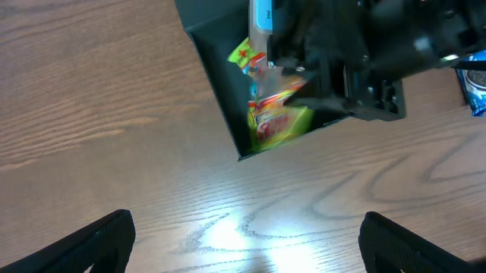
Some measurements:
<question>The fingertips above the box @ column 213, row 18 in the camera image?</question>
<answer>no</answer>
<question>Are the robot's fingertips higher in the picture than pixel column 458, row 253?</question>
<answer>yes</answer>
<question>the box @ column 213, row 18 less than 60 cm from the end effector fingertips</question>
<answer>yes</answer>
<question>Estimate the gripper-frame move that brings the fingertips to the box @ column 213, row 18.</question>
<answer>left: 3.9 cm, then up: 7.0 cm, then forward: 27.2 cm</answer>
